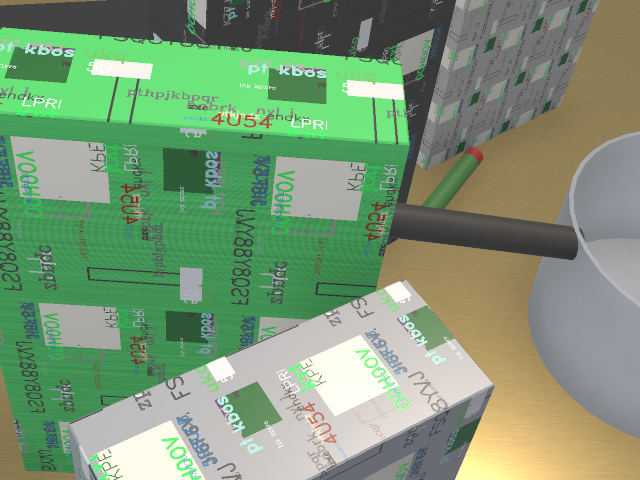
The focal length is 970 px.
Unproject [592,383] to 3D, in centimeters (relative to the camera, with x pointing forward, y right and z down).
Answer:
(65.1, 18.3, 9.7)

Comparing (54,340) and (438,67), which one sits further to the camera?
(438,67)

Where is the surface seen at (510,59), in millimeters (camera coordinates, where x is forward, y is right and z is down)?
(783, 154, -146)

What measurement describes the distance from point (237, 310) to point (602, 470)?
30.2 cm

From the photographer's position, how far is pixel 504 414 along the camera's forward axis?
0.660 meters

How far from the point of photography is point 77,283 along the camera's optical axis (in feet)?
1.516

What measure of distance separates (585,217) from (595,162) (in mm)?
68

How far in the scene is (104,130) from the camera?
391 millimetres

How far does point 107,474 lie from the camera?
0.359 metres

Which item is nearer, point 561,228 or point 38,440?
point 38,440

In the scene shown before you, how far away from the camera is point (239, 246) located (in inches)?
17.45

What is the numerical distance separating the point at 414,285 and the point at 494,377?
0.095 m

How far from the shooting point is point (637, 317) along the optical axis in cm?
59.0

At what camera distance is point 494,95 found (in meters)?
0.806

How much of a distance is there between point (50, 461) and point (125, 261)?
0.646 feet

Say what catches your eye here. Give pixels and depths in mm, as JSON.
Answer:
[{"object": "marker", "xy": [454, 179], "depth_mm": 790}]

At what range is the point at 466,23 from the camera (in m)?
0.710

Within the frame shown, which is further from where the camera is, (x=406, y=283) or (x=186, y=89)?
(x=406, y=283)
